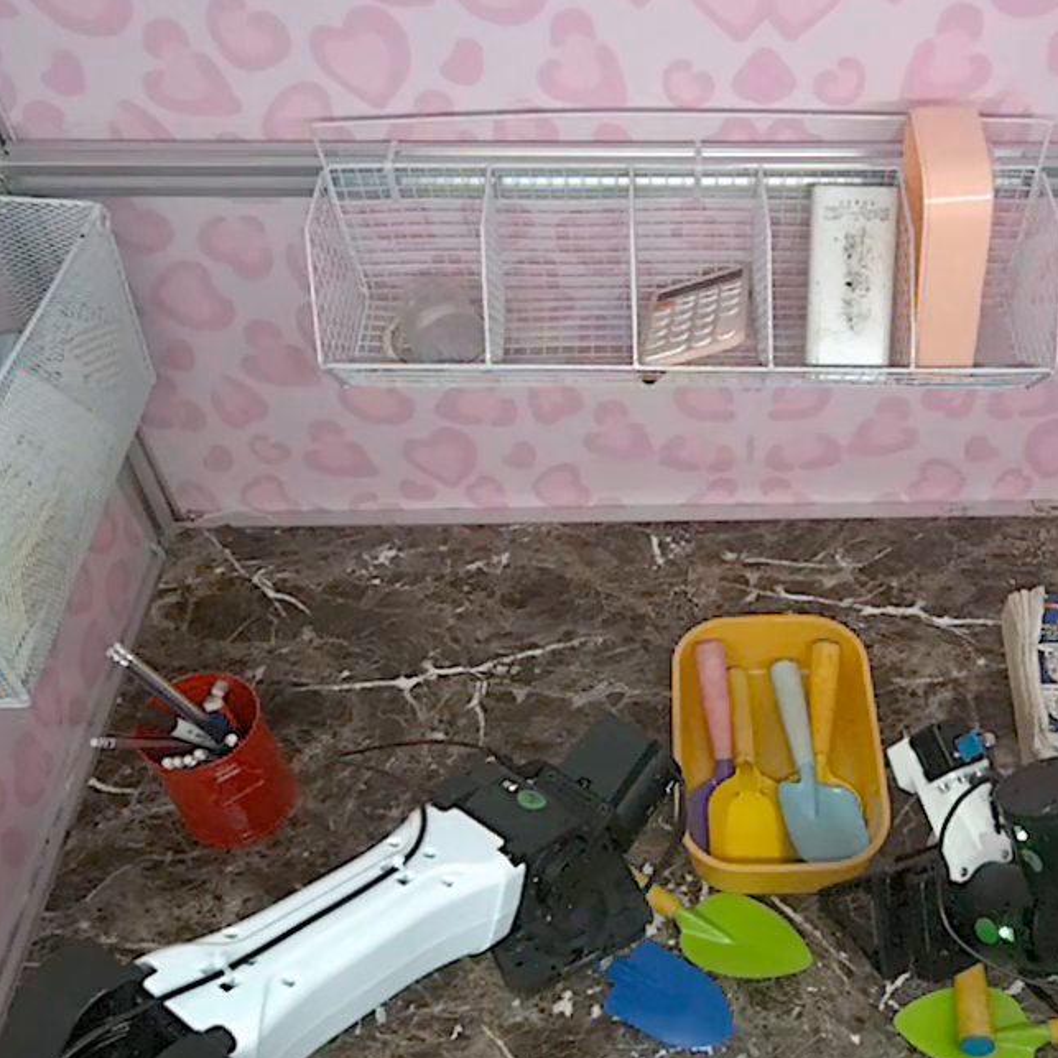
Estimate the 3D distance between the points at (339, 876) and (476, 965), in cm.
41.1
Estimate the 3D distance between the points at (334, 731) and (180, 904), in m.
0.189
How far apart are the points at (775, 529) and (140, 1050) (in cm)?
84.9
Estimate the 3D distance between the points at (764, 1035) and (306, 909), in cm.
47.0
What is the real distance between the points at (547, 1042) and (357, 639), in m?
0.429
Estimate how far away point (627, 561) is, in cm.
120.5
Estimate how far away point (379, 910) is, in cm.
53.6
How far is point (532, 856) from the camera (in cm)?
59.9
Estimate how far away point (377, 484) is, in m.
1.250
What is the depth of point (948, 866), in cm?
72.4
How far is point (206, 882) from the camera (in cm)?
98.2
